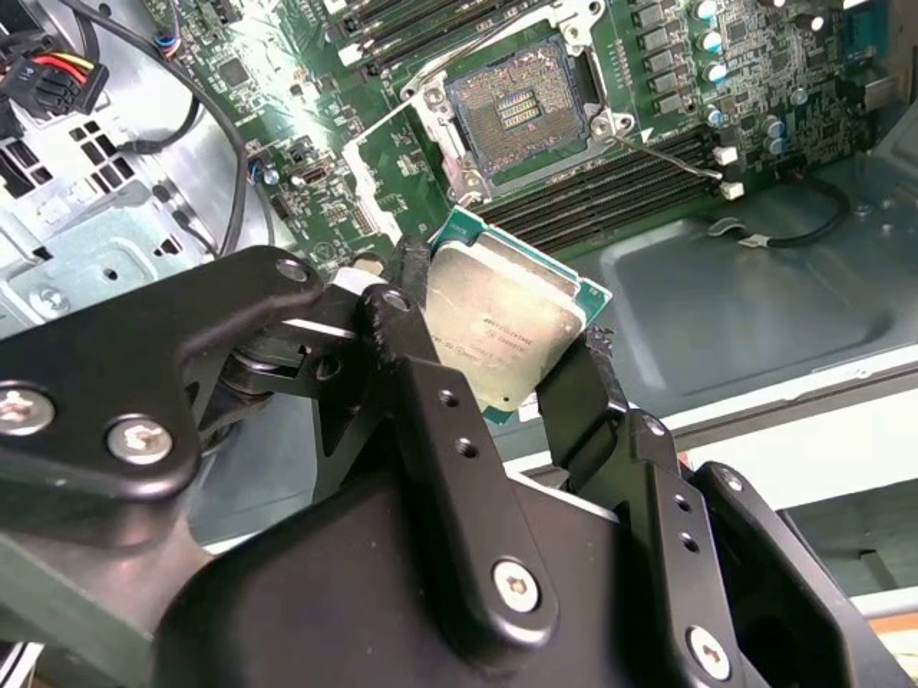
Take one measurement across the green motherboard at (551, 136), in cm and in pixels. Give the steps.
Physical span ≈ 32.1 cm
Edge pixels: (244, 136), (868, 136)
Span in the image = 868 − 244 = 624 px
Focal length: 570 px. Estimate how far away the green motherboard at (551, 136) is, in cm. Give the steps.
Depth = focal length × physical span ÷ span in the image = 570 × 32.1 ÷ 624 = 29.3 cm
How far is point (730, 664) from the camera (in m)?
0.068
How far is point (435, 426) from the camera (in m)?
0.082
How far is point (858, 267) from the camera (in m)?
0.236
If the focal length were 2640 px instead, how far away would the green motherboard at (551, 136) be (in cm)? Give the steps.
Depth = focal length × physical span ÷ span in the image = 2640 × 32.1 ÷ 624 = 135.8 cm
